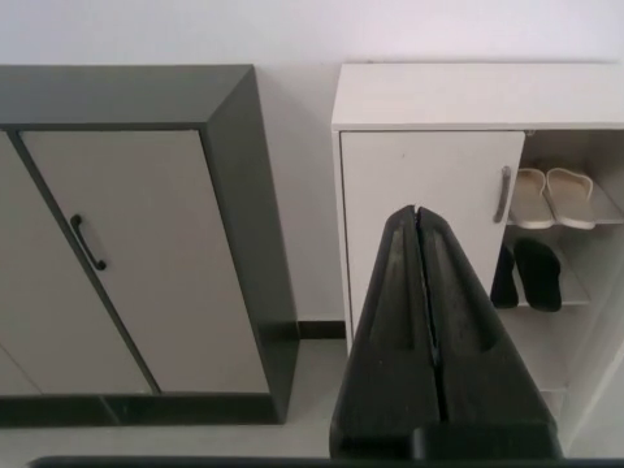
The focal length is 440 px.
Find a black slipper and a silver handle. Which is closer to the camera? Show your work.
Black slipper: at (537, 264), depth ≈ 93.7 cm
Silver handle: at (506, 169), depth ≈ 60.0 cm
Depths: 60.0 < 93.7
Closer: silver handle
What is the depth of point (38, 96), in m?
0.66
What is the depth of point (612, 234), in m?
0.78
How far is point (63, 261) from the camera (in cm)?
71.7
